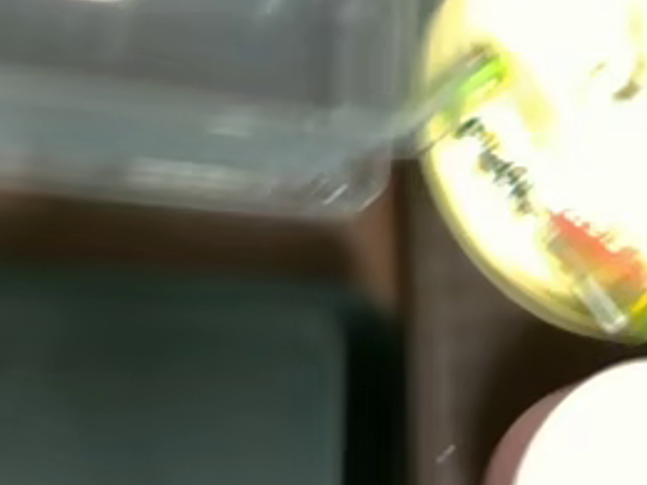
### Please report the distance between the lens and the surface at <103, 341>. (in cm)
About 29.7cm

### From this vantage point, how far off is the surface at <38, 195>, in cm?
About 29.8cm

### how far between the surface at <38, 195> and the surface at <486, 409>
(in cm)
About 19.7cm

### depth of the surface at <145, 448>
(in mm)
About 296mm

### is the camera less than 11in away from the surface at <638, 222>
No

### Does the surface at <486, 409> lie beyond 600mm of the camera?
No

